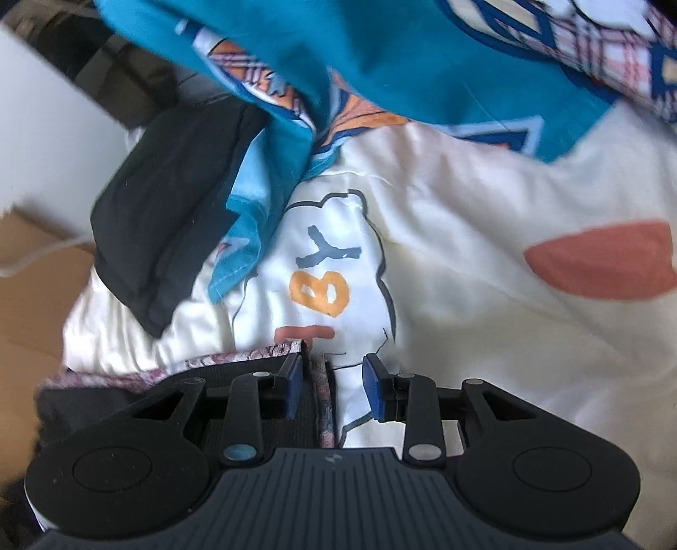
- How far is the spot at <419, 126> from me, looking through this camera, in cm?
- 21.2 cm
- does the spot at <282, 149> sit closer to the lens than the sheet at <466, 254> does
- no
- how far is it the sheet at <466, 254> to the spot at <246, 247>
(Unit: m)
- 0.155 m
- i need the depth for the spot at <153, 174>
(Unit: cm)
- 29.8 cm
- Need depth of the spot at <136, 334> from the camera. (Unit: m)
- 0.274 m
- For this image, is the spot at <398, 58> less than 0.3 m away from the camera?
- yes
